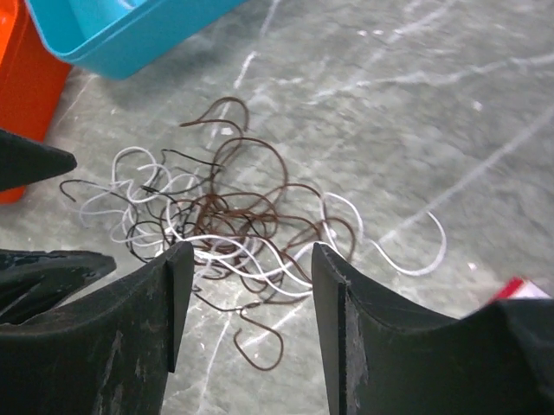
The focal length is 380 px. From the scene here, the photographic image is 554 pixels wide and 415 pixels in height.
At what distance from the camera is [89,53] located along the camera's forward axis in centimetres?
25.9

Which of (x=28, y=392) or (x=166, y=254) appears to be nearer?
(x=28, y=392)

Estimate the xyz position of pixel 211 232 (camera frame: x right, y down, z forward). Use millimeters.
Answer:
(-53, 20, 300)

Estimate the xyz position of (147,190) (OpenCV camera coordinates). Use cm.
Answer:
(-10.9, -1.4, 31.2)

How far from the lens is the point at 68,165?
25.2 centimetres

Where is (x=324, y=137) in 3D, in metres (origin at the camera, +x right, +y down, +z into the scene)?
(0.034, -0.051, 0.277)

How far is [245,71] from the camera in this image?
0.288 meters

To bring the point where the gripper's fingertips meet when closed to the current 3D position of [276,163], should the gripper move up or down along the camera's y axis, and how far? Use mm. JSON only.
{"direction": "up", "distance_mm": 51}

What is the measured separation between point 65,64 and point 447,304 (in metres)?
0.360

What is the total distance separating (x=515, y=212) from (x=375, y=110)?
11.5 centimetres

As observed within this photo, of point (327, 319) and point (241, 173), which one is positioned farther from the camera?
point (241, 173)

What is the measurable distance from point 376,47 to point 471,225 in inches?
5.49

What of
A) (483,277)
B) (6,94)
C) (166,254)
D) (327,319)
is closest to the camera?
(327,319)

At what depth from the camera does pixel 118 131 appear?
1.034 feet

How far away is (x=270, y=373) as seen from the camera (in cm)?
29.5

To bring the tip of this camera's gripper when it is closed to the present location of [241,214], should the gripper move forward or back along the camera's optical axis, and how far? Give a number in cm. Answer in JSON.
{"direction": "forward", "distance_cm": 14.4}

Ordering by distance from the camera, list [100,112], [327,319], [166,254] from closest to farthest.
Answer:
[327,319], [166,254], [100,112]

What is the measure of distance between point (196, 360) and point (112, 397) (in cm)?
25.7

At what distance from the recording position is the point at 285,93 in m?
0.282

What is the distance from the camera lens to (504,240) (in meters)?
0.254

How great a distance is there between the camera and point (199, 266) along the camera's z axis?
0.301 m

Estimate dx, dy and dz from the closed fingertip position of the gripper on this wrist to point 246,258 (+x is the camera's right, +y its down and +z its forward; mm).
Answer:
(-14, 22, 145)

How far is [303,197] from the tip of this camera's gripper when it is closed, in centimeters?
13.9

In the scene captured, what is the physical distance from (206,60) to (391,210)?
183 millimetres

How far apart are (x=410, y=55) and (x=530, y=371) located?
26.8 centimetres

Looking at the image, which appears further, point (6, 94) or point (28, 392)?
point (6, 94)

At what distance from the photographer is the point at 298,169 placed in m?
0.282
